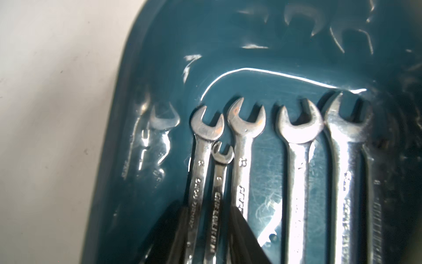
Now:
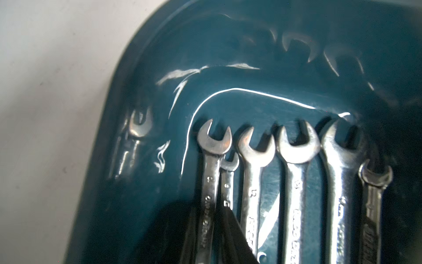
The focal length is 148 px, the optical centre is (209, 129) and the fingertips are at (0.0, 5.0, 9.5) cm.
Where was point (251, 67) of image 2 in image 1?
[257, 47]
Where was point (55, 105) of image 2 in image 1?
[75, 92]
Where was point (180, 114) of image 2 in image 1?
[189, 96]
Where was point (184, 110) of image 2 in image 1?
[193, 92]
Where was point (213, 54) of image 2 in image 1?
[216, 35]
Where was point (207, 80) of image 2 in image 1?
[214, 62]
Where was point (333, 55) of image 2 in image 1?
[340, 29]
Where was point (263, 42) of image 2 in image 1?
[267, 19]
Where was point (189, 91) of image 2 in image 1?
[196, 74]
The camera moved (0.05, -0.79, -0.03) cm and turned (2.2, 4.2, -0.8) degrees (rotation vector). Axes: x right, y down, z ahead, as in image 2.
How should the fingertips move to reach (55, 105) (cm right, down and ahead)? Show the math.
In image 1: (75, 92)
Lens distortion: small
Corrected for the turn = (75, 92) rotated by (-2.2, -4.2, 0.8) degrees = (56, 93)
Disparity in y = 93 - 105 = -12 px
Pixels from centre = 93 - 129 = -36 px
Depth = (focal length * move down - pixels from centre * move ahead) / disparity = (148 * (-0.79) - (-36) * (-0.03)) / (-12) = (-116.92 - 1.08) / (-12) = -118 / (-12) = 9.8 cm
Right of the camera = (x - centre x) * depth / focal length = (55 - 209) * 9.8 / 148 = -10.2 cm
Down from the camera = (y - centre y) * depth / focal length = (105 - 129) * 9.8 / 148 = -1.6 cm
Offset = (right, down, depth) - fingertips = (-10.2, -1.6, 9.8) - (0.0, 5.0, 9.5) = (-10.2, -6.6, 0.3) cm
Between the fingers? no
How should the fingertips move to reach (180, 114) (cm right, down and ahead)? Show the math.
In image 1: (189, 96)
Lens distortion: small, but non-square pixels can throw off triangulation
Estimated depth: about 8.8 cm
Right of the camera = (x - centre x) * depth / focal length = (180 - 209) * 8.8 / 148 = -1.7 cm
Down from the camera = (y - centre y) * depth / focal length = (114 - 129) * 8.8 / 148 = -0.9 cm
Offset = (right, down, depth) - fingertips = (-1.7, -0.9, 8.8) - (0.0, 5.0, 9.5) = (-1.7, -5.9, -0.7) cm
Between the fingers? no
